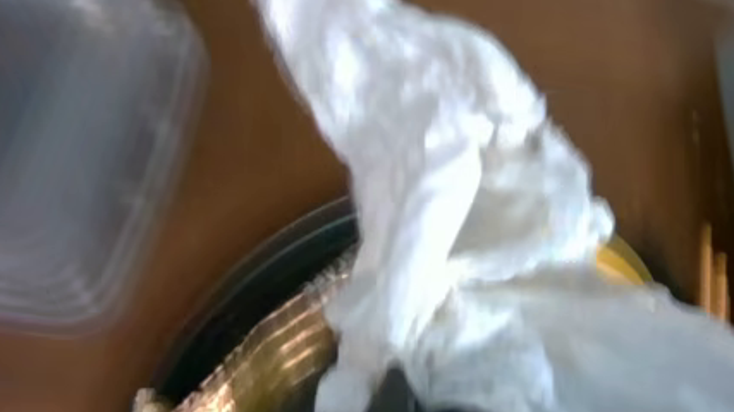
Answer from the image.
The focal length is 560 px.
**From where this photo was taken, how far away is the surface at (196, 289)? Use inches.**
12.0 inches.

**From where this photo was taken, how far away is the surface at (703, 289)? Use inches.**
13.8 inches.

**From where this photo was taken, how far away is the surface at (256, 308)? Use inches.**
11.3 inches.

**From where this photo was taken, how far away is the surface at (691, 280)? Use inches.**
13.8 inches.

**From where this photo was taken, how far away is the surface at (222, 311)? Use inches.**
11.6 inches.

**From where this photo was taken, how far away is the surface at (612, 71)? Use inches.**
16.0 inches.

